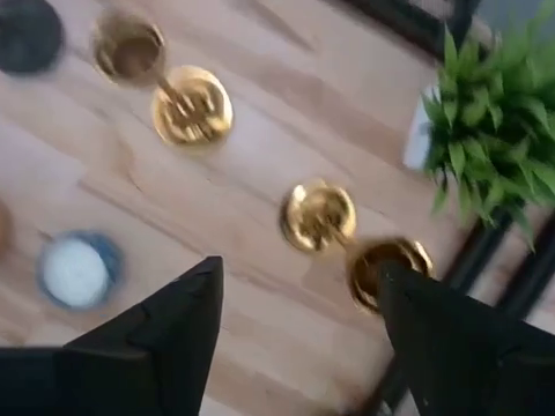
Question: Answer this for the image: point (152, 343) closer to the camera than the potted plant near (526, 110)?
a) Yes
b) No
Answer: a

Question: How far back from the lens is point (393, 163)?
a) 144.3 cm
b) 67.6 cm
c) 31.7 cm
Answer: c

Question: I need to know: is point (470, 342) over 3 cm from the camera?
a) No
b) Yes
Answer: b

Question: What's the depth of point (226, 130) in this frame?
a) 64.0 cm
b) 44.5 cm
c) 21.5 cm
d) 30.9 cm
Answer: d

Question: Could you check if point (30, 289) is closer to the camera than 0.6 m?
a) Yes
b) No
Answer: a

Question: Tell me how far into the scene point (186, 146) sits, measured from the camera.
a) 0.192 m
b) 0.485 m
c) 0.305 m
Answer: c

